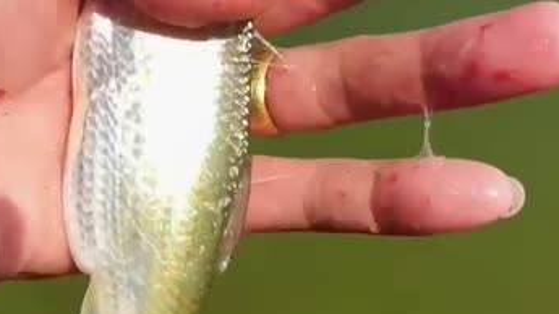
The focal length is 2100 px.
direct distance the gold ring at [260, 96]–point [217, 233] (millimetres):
44
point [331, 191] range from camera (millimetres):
445
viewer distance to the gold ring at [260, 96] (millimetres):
448
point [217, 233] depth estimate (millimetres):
417
